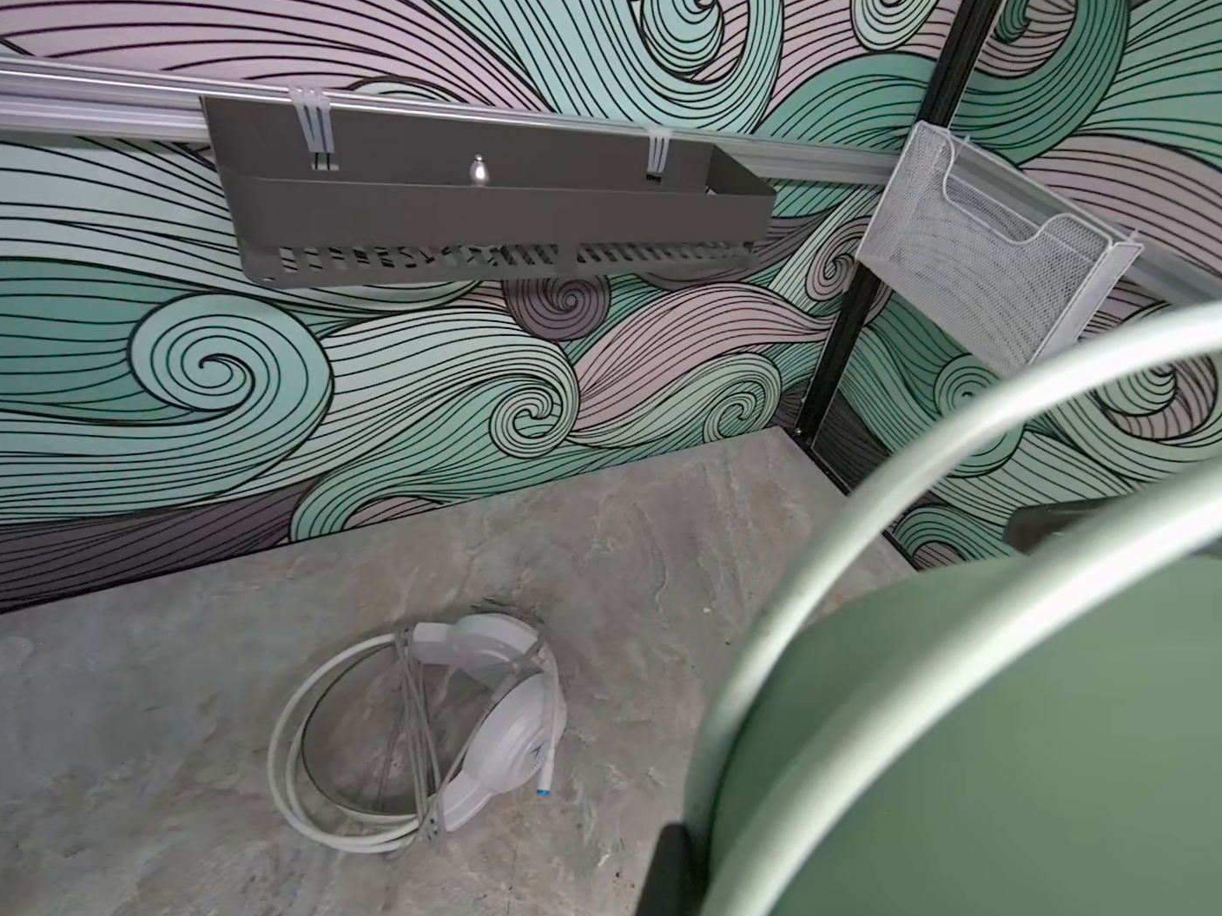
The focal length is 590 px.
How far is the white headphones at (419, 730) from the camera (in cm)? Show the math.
Actual size ≈ 24.3 cm
Opposite edges: (270, 783), (558, 682)
Apparent size = √((558 - 270)² + (783 - 682)²) = 305 px
Distance from the camera = focal length × actual size / apparent size = 590 × 24.3 / 305 = 47.0 cm
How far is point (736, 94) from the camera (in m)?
0.590
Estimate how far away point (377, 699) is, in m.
0.542
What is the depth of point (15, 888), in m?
0.401
